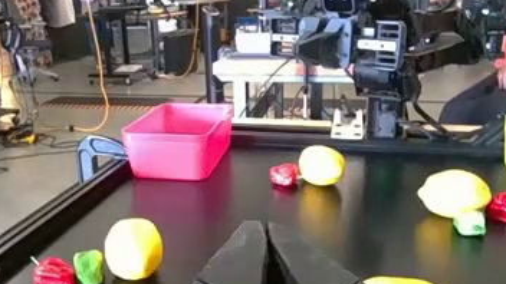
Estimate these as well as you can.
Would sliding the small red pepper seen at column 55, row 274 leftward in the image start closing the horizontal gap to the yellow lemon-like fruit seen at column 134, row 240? no
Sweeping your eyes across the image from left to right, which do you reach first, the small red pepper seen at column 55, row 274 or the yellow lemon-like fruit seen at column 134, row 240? the small red pepper
